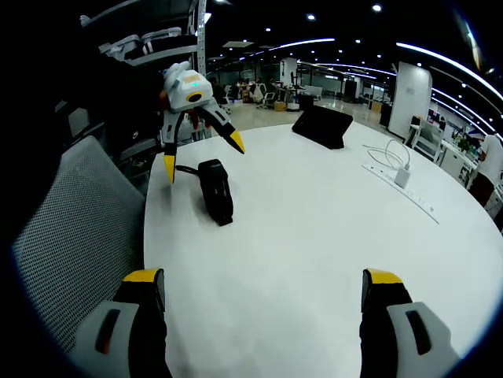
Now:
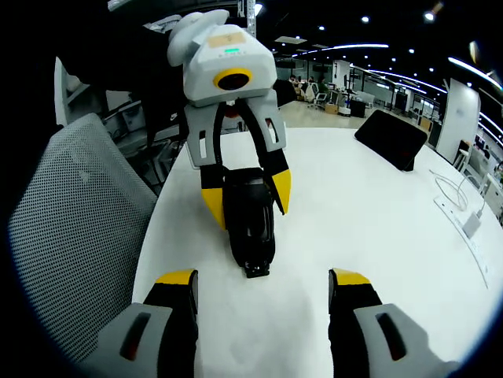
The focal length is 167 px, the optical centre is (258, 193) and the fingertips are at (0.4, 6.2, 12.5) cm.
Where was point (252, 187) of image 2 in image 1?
[214, 168]
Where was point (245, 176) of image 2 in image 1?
[209, 164]
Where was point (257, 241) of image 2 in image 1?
[221, 197]
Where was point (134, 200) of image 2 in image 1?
[128, 202]
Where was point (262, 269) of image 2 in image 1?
[228, 218]
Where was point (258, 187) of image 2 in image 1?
[218, 168]
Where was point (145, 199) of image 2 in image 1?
[136, 200]
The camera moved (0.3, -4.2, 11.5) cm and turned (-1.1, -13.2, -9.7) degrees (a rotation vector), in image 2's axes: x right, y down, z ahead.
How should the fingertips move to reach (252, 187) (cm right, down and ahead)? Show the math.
Same point in image 1: (214, 168)
Lens distortion: too large to triangulate
Depth by eye ≈ 14.3 cm
Right of the camera = (x − centre x) × depth / focal length = (252 − 258) × 14.3 / 167 = -0.5 cm
Down from the camera = (y − centre y) × depth / focal length = (187 − 193) × 14.3 / 167 = -0.5 cm
Offset = (right, down, depth) − fingertips = (-0.5, -0.5, 14.3) − (0.4, 6.2, 12.5) = (-0.9, -6.7, 1.8) cm
Between the fingers? no
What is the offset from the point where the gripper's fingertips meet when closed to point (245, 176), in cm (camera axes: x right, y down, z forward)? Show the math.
Same point in image 1: (209, 164)
Lens distortion: small
Corrected for the turn = (209, 164) rotated by (1.1, 13.2, 9.7) degrees = (254, 157)
Shift in y = 157 − 176 = -19 px
Pixels from centre = 157 − 193 = -36 px
Depth = (focal length × move down − pixels from centre × move ahead) / shift = (167 × (-4.2) − (-36) × 11.5) / (-19) = (-701.4 − (-414)) / (-19) = -287.4 / (-19) = 15.1 cm
Right of the camera = (x − centre x) × depth / focal length = (245 − 258) × 15.1 / 167 = -1.2 cm
Down from the camera = (y − centre y) × depth / focal length = (176 − 193) × 15.1 / 167 = -1.5 cm
Offset = (right, down, depth) − fingertips = (-1.2, -1.5, 15.1) − (0.4, 6.2, 12.5) = (-1.6, -7.7, 2.6) cm
Between the fingers? no
